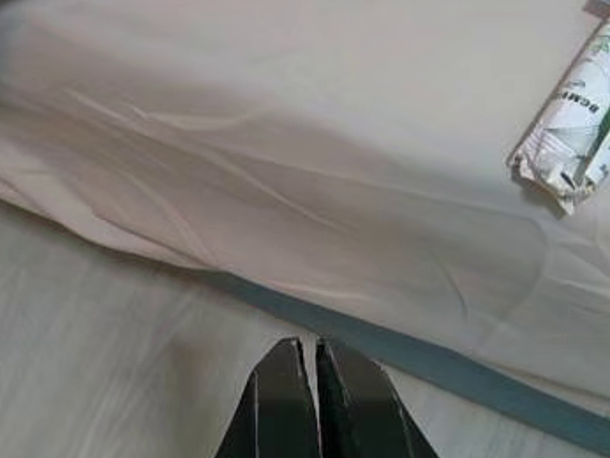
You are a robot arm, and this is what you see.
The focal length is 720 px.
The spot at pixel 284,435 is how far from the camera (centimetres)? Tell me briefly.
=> About 7.7 centimeters from the camera.
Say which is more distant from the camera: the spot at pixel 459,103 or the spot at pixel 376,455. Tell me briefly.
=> the spot at pixel 459,103
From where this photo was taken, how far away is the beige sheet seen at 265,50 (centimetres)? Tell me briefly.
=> Depth: 31.3 centimeters.
